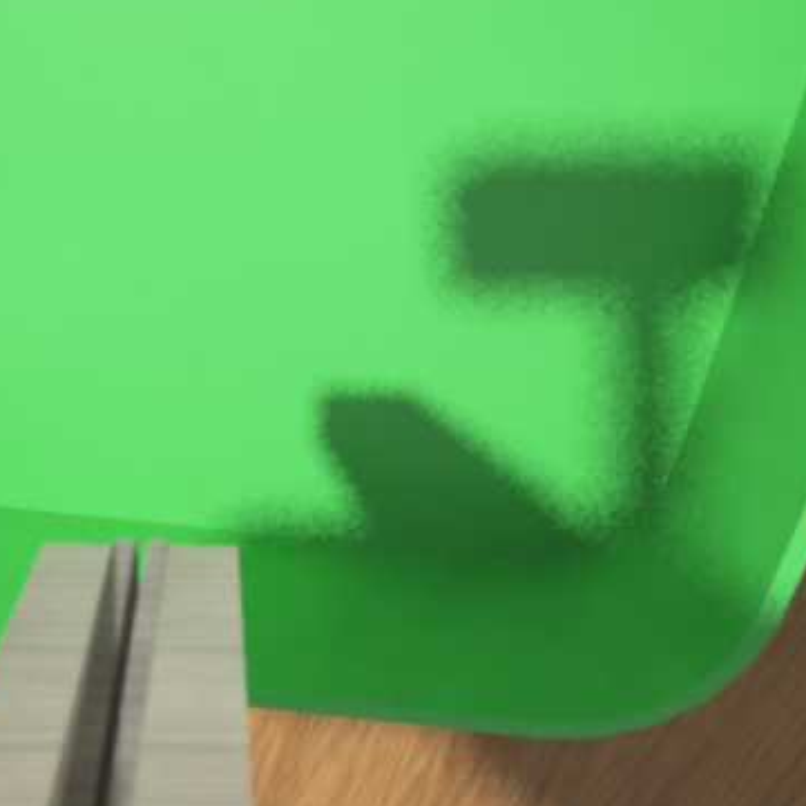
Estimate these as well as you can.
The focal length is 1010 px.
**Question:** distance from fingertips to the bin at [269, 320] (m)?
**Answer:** Around 0.124 metres to the bin at [269, 320].

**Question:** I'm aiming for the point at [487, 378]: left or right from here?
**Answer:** Looks like right.

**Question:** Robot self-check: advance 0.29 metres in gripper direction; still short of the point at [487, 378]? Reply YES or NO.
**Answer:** NO

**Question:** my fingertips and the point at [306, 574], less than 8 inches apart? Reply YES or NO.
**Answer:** YES

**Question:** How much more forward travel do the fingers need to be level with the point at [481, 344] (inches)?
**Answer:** Approx. 4.6 inches.

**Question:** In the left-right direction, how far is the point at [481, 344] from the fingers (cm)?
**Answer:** Estimate: 6.2 centimetres right.

